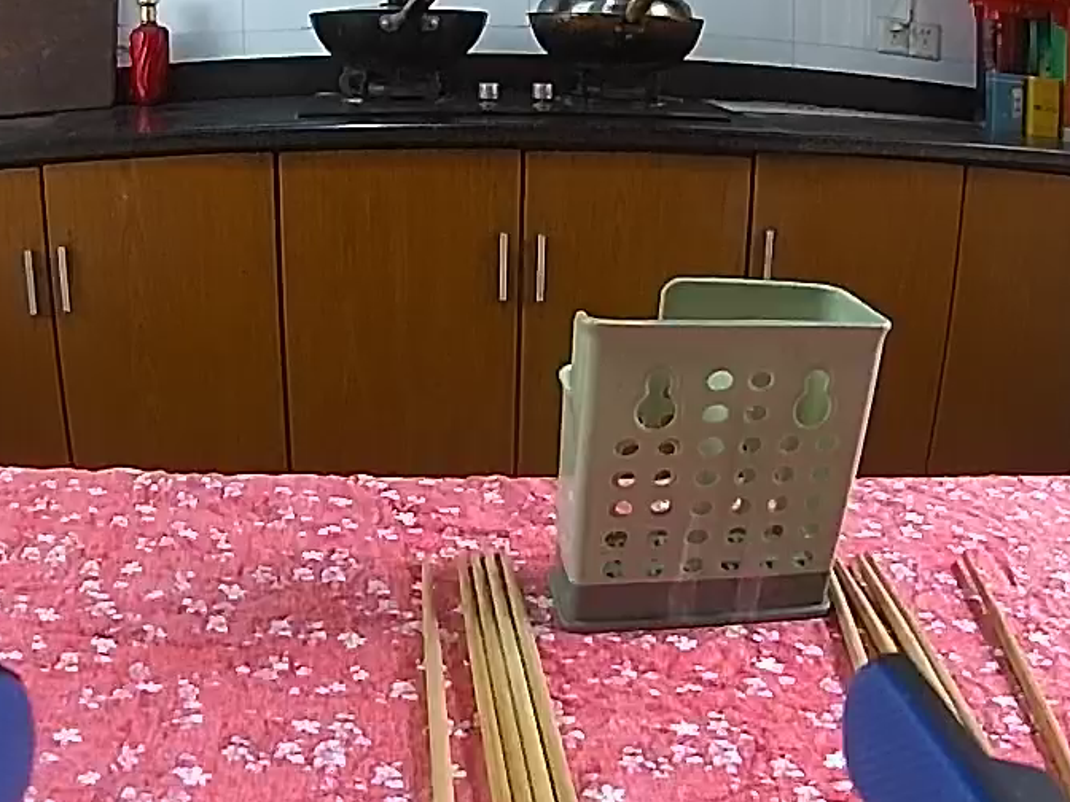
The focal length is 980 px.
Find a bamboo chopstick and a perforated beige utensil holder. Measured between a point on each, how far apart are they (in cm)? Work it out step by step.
Bamboo chopstick: pixel (433, 678), depth ≈ 37.8 cm
Perforated beige utensil holder: pixel (717, 419), depth ≈ 38.5 cm
Difference across the image ≈ 15.4 cm
Depth difference = 38.5 − 37.8 = 0.7 cm
Straight-line distance = √(difference across the image² + depth difference²) = √(15.4² + 0.7²) = 15.4 cm
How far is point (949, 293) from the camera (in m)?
1.571
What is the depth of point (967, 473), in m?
1.700
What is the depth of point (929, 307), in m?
1.578
